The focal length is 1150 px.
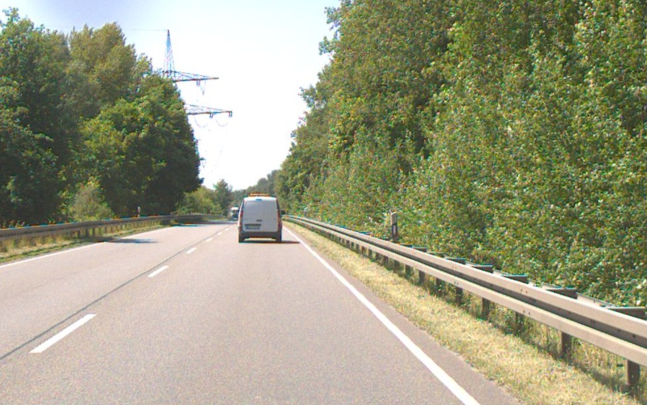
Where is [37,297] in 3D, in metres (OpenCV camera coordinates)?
(-4.47, 1.42, 17.82)

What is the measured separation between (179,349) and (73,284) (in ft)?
30.3

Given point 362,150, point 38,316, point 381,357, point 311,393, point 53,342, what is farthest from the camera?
point 362,150

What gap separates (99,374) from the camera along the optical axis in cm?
1013

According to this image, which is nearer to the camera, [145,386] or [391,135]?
[145,386]

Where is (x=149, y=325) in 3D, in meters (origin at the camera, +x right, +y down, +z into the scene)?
(-2.17, 1.46, 14.25)

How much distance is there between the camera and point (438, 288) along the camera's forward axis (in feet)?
61.8

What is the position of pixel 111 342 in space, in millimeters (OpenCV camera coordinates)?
(-2302, 1452, 12397)

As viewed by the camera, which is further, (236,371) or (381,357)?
(381,357)

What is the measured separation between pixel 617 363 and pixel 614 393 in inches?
42.1

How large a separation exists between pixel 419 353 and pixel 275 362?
1632mm

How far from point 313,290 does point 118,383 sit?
10649 millimetres

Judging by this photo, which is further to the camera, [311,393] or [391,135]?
[391,135]

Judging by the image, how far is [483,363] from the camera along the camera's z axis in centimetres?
1094

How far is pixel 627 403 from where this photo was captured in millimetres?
8238

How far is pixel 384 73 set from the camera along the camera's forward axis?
51020 millimetres

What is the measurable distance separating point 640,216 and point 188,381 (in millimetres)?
6253

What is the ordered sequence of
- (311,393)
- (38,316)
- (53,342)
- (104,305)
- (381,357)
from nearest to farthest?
(311,393) → (381,357) → (53,342) → (38,316) → (104,305)

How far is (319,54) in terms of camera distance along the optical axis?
50960 mm

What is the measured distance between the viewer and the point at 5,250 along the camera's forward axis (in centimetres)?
3230

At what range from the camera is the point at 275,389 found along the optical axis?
954cm

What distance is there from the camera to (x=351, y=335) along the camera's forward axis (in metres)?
13.5

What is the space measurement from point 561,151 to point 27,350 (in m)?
8.05
